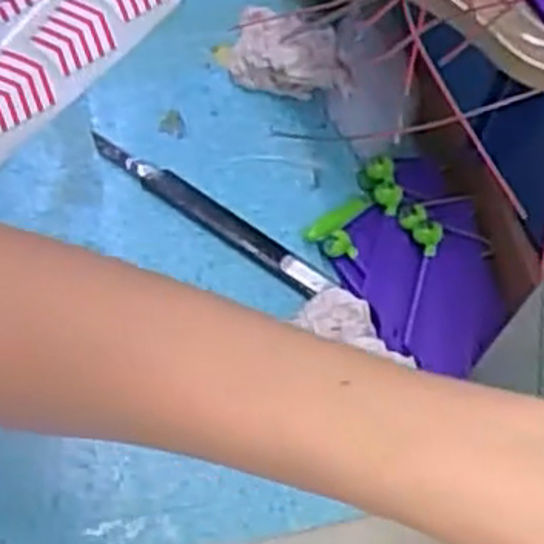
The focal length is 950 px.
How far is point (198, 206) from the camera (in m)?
0.51
